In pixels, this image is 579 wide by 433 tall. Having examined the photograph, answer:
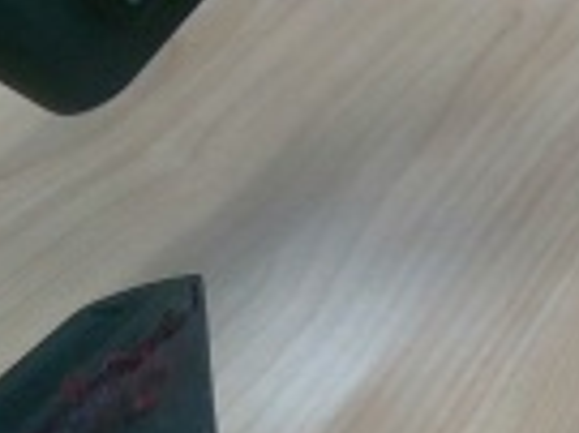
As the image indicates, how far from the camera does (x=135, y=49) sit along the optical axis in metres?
0.127

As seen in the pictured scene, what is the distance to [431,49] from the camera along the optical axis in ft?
1.149

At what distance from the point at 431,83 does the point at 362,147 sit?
1.63 inches

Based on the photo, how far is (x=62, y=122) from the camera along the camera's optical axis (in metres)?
0.332

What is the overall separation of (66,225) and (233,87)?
0.078 m

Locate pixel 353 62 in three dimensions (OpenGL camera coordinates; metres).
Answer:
(0.025, 0.056, -0.347)

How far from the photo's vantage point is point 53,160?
1.049ft

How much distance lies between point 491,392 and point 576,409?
0.024 meters

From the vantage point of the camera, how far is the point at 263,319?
0.269 metres

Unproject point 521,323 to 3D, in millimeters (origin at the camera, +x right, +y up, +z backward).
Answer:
(66, -31, -261)

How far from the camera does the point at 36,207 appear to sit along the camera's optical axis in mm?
306

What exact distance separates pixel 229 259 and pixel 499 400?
0.092 meters

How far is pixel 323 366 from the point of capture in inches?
10.10

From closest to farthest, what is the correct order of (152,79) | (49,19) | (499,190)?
(49,19) → (499,190) → (152,79)

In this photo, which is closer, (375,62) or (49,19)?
(49,19)

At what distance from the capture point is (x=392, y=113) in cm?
32.6

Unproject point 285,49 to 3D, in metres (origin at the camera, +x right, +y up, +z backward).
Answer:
(0.000, 0.060, -0.354)

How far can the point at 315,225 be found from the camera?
29.3 cm

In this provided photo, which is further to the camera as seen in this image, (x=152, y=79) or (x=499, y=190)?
(x=152, y=79)

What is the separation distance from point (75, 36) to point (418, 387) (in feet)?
0.507

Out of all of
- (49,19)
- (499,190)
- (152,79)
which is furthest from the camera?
(152,79)

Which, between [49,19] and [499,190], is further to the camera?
[499,190]

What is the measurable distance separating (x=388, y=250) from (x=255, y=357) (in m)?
0.054
